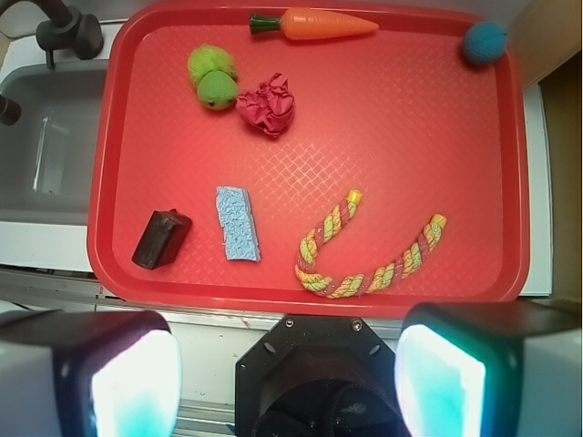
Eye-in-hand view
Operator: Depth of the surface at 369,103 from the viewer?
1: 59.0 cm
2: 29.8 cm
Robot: 2
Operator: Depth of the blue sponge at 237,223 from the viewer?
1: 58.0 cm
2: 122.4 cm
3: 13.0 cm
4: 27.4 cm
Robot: 4
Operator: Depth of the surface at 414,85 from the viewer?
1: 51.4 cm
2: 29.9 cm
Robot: 2
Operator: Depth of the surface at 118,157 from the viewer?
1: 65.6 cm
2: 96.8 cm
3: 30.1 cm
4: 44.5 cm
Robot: 3
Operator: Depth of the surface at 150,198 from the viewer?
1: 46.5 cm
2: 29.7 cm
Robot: 2
